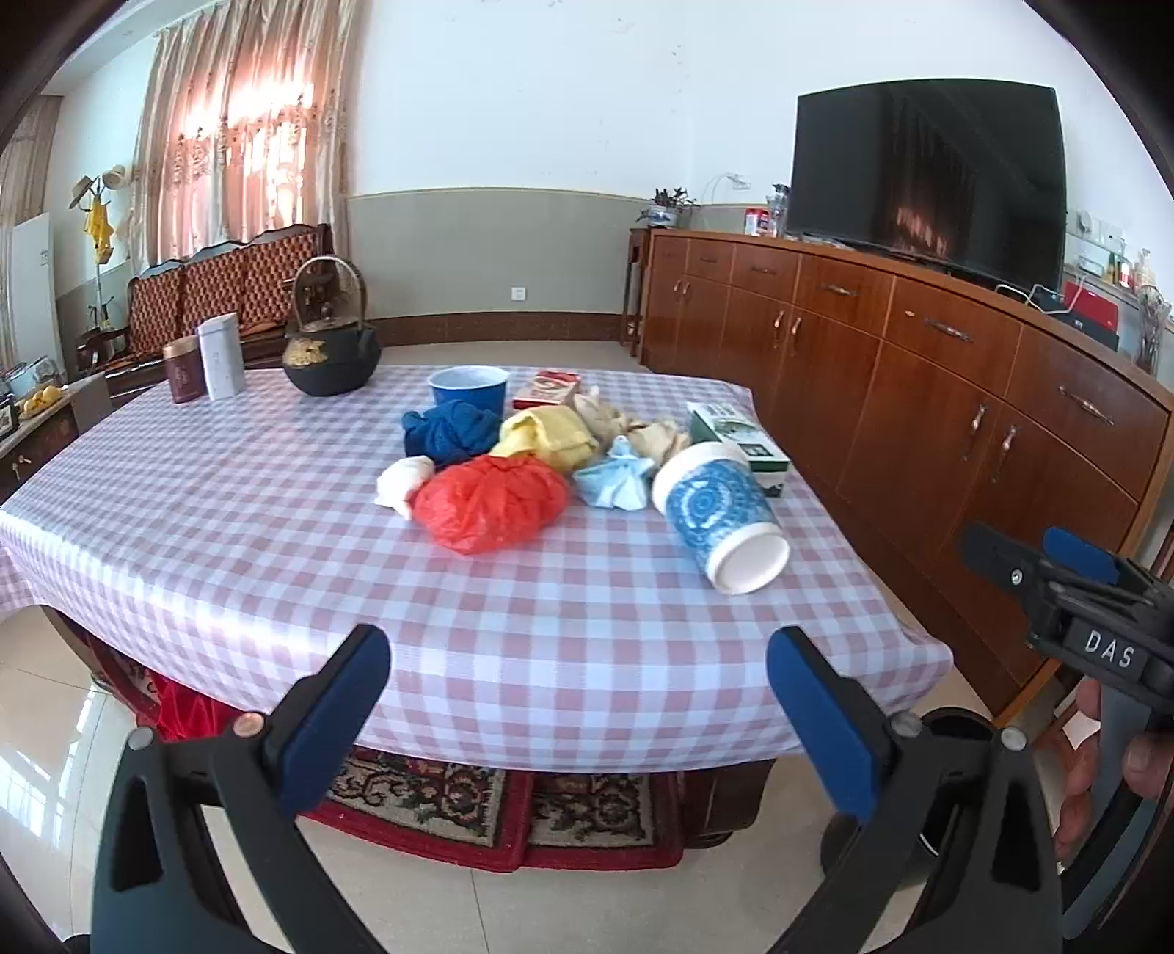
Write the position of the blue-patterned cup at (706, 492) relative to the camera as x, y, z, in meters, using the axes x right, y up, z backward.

[0.082, 0.005, -0.269]

